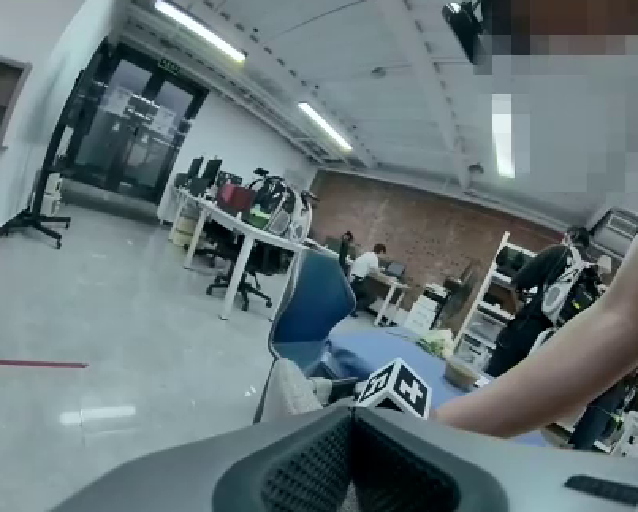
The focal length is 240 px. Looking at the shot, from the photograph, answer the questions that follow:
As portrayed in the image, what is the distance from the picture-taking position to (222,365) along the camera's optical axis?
128.6cm

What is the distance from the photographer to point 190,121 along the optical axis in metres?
4.095

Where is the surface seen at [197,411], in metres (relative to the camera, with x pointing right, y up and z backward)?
(-0.560, -0.661, -0.883)

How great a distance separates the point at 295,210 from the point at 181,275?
4.670 feet

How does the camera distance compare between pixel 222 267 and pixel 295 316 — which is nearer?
pixel 295 316

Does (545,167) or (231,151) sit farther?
(231,151)

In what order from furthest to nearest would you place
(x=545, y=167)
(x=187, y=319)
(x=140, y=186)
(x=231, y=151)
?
(x=231, y=151), (x=140, y=186), (x=545, y=167), (x=187, y=319)

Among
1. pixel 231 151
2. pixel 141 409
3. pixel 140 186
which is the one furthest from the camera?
pixel 231 151

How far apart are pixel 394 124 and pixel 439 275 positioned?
2.518 meters

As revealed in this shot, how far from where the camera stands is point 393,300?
4081 mm

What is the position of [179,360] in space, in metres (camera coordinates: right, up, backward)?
(-0.781, -0.547, -1.166)

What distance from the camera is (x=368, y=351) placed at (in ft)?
1.906

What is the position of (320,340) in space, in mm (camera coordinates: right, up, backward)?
(2, -397, -1094)

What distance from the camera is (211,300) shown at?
209.9cm

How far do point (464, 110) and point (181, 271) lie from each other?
361.6cm

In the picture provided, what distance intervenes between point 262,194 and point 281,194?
0.147 meters

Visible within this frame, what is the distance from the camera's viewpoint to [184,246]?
11.272 ft

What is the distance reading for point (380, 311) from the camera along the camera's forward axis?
365.9 centimetres

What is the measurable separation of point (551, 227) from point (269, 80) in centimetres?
495.2

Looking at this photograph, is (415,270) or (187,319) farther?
(415,270)

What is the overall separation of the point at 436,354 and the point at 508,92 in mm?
2577

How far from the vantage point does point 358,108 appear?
11.308 feet

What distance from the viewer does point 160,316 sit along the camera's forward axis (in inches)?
58.95
